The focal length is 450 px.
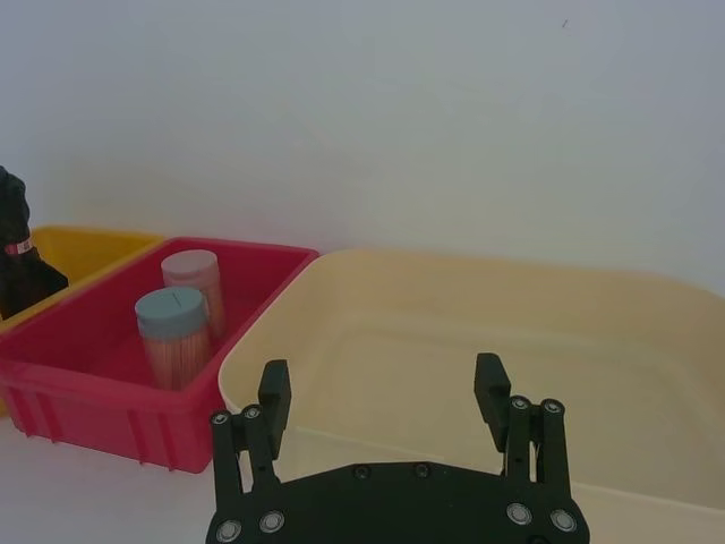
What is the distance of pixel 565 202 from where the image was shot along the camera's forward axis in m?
0.392

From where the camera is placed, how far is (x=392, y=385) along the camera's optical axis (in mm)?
386

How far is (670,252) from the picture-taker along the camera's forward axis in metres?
0.382

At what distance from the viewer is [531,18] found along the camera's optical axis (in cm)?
34.3

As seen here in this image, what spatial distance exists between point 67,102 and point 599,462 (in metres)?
0.613

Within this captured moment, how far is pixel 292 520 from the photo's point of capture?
0.099 metres

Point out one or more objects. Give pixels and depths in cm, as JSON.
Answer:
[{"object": "cream tub", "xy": [381, 382], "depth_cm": 39.0}]

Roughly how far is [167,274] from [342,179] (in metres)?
0.187

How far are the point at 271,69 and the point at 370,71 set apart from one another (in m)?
0.097

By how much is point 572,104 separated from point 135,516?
1.428ft

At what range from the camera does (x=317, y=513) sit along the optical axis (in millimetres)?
100

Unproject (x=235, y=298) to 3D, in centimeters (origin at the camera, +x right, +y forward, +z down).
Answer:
(-14.5, 49.9, 3.0)

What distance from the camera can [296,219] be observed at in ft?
1.558

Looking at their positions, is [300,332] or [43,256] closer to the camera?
[300,332]

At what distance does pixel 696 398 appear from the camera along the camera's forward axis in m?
0.351

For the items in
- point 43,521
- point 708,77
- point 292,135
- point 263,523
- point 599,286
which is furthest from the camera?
point 292,135

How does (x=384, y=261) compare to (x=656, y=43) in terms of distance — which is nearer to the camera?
(x=656, y=43)

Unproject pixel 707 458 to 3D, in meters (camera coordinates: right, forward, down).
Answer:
(0.238, 0.306, 0.129)
